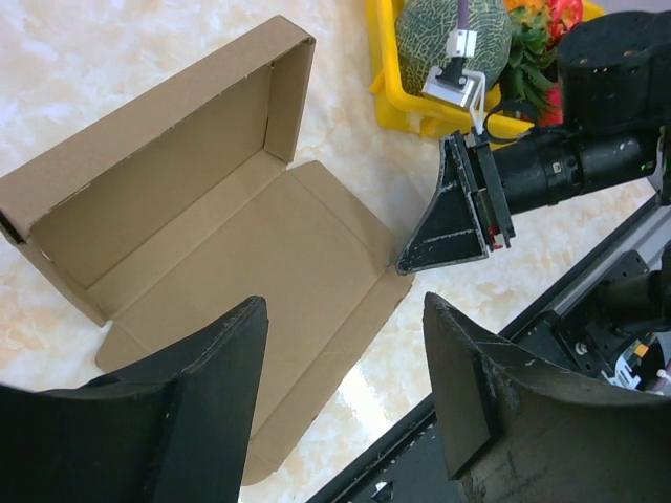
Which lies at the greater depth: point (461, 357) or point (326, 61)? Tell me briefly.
Farther: point (326, 61)

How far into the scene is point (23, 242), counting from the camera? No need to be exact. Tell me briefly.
18 cm from the camera.

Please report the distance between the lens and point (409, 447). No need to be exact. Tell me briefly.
Roughly 34 cm from the viewpoint.

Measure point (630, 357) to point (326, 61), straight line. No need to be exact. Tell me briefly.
Looks like 49 cm.

